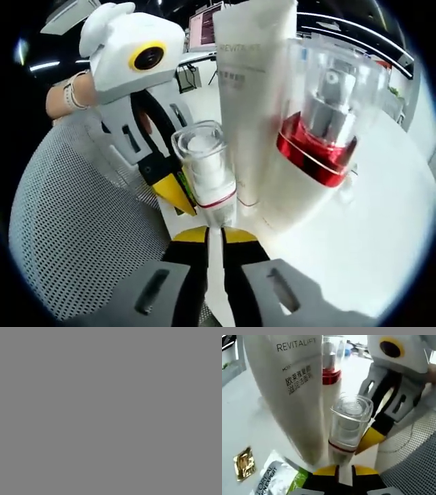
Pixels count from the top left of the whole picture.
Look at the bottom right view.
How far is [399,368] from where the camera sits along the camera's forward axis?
0.085 metres

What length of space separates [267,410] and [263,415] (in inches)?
0.79

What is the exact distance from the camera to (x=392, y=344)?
2.48 inches

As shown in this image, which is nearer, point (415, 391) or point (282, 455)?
point (415, 391)

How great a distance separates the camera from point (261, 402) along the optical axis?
0.266 meters

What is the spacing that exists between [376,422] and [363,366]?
55.5 centimetres

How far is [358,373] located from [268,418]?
416mm

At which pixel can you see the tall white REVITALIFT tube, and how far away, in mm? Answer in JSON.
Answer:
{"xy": [292, 377], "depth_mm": 48}

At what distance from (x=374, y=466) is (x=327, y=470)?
0.097 metres

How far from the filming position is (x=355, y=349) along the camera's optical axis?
92.4cm

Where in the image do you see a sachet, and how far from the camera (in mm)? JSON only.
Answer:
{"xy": [273, 480], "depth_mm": 120}

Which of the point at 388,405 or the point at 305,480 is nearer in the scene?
the point at 388,405

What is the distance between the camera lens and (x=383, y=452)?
0.169 metres

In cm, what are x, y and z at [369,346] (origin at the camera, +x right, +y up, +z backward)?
(4.4, 8.3, -9.1)

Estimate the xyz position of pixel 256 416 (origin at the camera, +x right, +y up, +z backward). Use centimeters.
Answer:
(-20.3, 0.2, -22.5)

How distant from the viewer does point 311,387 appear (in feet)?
0.208

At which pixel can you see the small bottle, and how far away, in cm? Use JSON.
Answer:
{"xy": [347, 430], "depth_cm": 7.3}

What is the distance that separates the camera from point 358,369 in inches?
19.39

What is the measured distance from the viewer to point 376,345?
80 millimetres

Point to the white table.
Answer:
[223,429]
